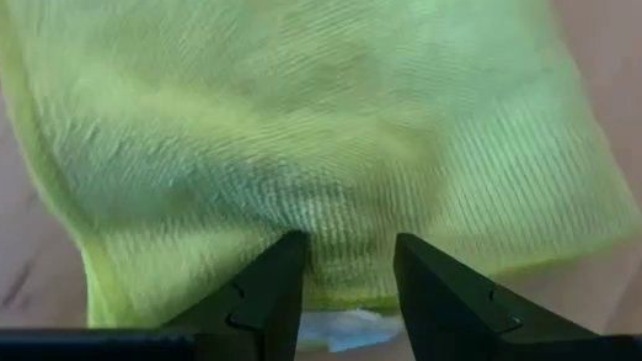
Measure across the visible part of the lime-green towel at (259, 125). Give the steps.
True size ≈ 16.3 cm
Edges: (21, 146), (585, 98)
Size in pixels = √((585 − 21)² + (146 − 98)²) = 566 px
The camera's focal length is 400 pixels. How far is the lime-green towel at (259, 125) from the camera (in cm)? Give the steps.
Depth = focal length × true size / size in pixels = 400 × 16.3 / 566 = 11.5 cm
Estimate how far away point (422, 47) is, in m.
0.123
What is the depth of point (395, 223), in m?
0.113
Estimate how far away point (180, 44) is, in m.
0.109
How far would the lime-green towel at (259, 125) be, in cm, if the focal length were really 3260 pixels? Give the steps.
Depth = focal length × true size / size in pixels = 3260 × 16.3 / 566 = 93.9 cm
